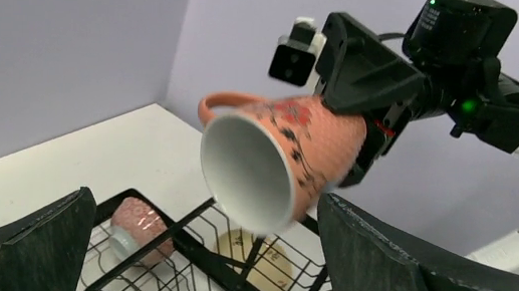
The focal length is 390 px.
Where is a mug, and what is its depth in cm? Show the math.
Pixel: (267, 182)
Edge pixels: (201, 162), (350, 167)
Apparent size = √((350 − 201)² + (167 − 162)²) = 149 px
True size ≈ 9.7 cm
Distance from the camera = focal length × true size ÷ apparent size = 390 × 9.7 ÷ 149 = 25.4 cm
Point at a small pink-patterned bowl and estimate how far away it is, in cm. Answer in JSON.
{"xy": [136, 224], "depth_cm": 57.9}
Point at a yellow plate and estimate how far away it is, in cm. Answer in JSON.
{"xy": [272, 272], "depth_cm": 71.8}
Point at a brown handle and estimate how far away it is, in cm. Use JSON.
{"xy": [203, 109], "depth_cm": 27.8}
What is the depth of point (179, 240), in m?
0.655
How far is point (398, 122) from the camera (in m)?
0.313
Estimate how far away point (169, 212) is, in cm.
77.3
